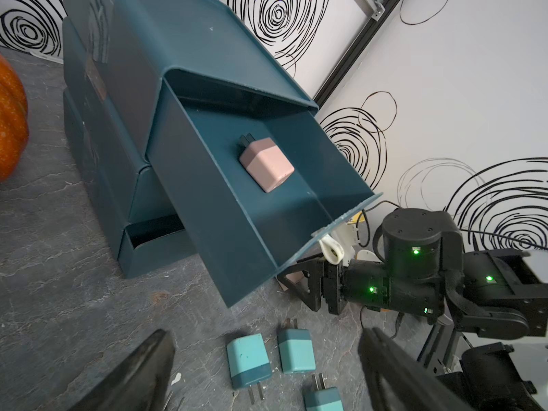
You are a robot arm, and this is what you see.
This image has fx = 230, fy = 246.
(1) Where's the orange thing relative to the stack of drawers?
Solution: It's to the left of the drawers, at the edge of the view.
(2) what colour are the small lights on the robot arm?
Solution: Green
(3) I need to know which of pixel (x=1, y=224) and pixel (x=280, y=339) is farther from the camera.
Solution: pixel (x=280, y=339)
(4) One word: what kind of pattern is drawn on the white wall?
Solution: Circles
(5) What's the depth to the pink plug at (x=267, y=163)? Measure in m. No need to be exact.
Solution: 0.23
